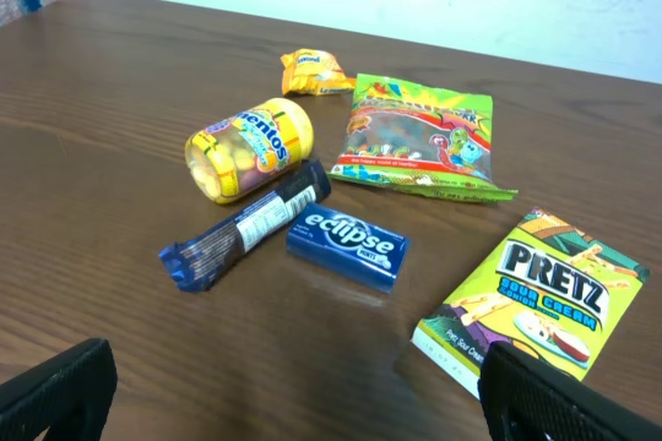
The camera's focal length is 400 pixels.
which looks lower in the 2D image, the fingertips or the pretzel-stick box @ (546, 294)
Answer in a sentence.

In the 2D image, the fingertips appear lower than the pretzel-stick box @ (546, 294).

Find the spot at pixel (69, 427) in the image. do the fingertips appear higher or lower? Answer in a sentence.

The fingertips are higher in the image.

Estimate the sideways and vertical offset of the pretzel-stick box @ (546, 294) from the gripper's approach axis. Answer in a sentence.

The gripper should go 5.8 in right and 2.7 in down.

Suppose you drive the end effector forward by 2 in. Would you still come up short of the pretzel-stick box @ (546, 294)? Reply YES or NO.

YES

